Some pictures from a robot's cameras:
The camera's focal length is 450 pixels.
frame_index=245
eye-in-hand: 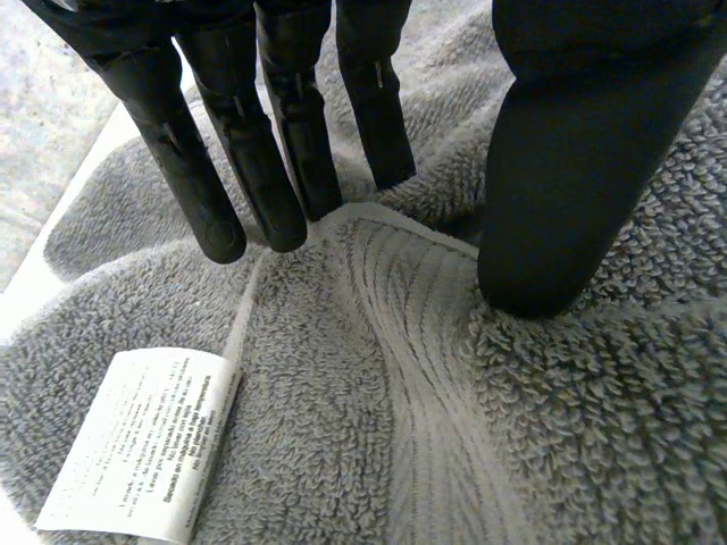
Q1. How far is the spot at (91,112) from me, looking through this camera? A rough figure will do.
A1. 0.57 meters

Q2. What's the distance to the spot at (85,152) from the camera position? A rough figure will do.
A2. 0.56 meters

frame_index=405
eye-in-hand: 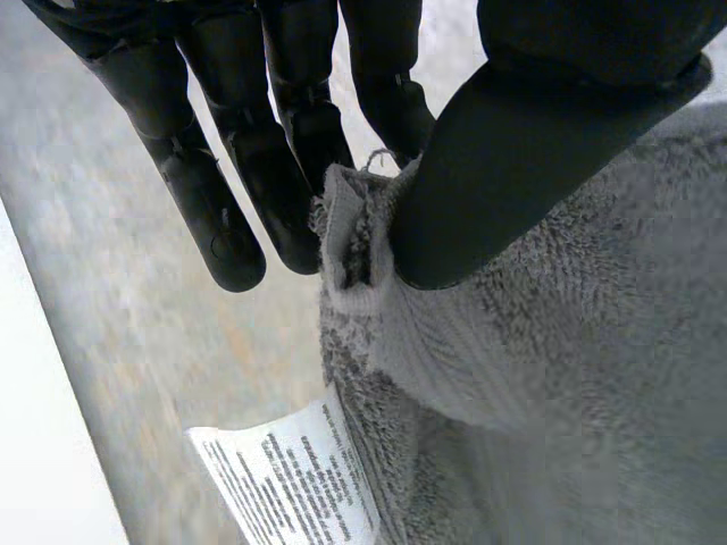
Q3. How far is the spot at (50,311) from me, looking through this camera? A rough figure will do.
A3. 0.64 meters

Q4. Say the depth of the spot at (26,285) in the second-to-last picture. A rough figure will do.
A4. 0.47 meters

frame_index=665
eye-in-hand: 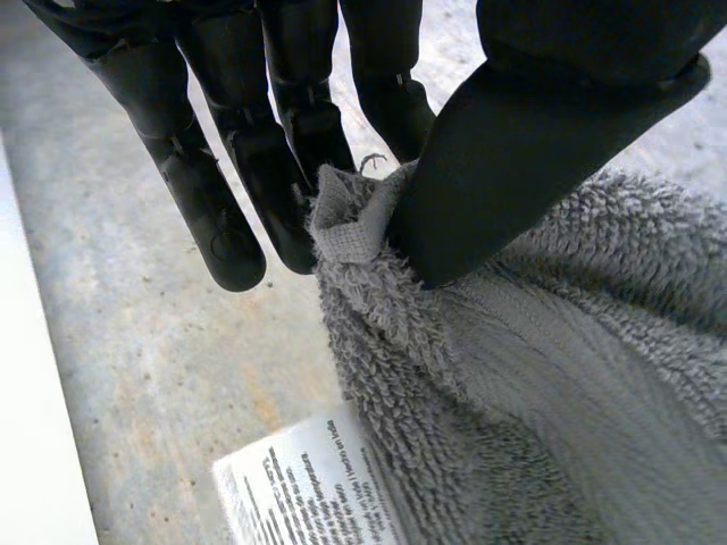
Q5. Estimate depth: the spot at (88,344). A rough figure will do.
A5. 0.61 meters

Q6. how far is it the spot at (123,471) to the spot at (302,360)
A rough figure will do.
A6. 0.25 meters

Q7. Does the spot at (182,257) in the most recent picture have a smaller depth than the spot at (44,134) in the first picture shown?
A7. no

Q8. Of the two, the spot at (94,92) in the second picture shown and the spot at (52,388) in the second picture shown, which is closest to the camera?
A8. the spot at (52,388) in the second picture shown

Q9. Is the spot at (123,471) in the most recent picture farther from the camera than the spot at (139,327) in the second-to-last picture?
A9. no

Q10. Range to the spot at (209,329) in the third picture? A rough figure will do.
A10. 0.60 meters

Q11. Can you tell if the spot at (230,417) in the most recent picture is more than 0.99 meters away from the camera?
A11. no

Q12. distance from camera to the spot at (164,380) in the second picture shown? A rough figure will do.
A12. 0.59 meters

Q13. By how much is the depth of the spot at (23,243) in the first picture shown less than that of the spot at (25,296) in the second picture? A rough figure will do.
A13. 0.12 meters

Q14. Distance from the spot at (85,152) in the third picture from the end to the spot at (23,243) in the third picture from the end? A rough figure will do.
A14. 0.14 meters

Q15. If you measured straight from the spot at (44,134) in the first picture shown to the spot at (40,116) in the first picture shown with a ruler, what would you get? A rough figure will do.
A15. 0.02 meters

